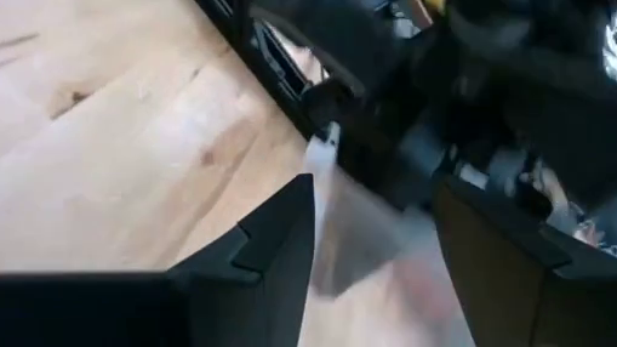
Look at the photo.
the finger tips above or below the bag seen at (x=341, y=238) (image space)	above
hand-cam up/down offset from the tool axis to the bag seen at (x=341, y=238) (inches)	1.9 down
